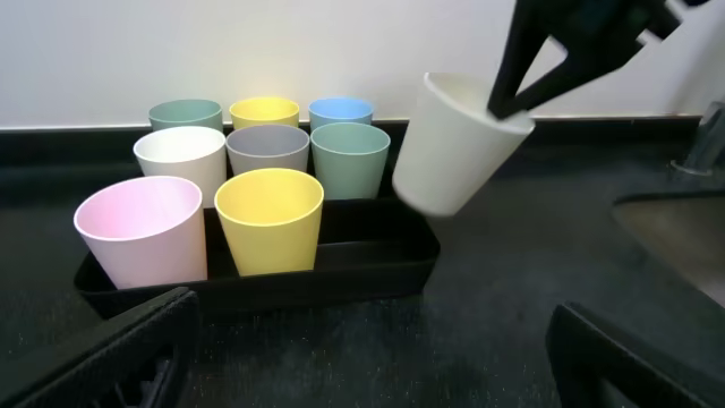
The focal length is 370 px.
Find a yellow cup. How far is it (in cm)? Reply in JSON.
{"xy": [267, 202], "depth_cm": 29.0}
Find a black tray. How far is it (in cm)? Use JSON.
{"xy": [378, 248], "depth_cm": 34.1}
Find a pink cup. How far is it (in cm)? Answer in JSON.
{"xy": [139, 220], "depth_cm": 27.2}
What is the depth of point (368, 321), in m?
0.273
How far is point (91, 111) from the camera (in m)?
0.424
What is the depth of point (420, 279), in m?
0.284
